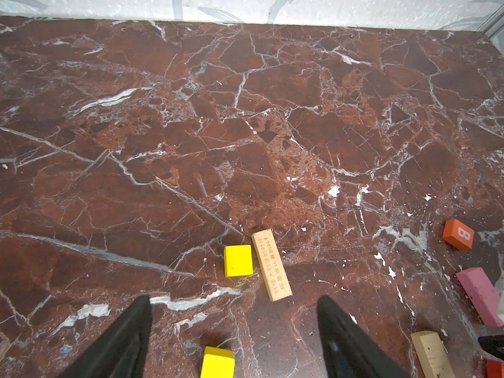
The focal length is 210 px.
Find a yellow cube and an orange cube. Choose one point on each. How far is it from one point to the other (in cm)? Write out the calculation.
Yellow cube: pixel (220, 363), depth ≈ 20.3 cm
Orange cube: pixel (459, 234), depth ≈ 30.3 cm
Gap in the image plane ≈ 34.7 cm
Depth gap = 30.3 - 20.3 = 10.0 cm
Total distance = √(gap in the image plane² + depth gap²) = √(34.7² + 10.0²) = 36.1 cm
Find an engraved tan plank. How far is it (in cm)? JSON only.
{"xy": [266, 248], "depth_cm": 26.4}
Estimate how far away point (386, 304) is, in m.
0.27
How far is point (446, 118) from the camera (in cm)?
41.3
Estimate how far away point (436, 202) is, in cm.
33.7
